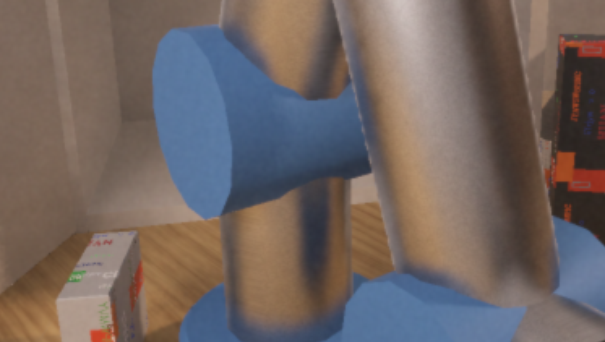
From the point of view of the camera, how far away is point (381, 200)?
0.971 ft

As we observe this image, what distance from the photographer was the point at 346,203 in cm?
38.9

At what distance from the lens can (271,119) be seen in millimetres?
328

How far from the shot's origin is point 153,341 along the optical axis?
47.4 cm

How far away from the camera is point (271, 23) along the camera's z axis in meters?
0.313

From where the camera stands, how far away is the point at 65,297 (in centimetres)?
39.2

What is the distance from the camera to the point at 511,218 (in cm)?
27.2
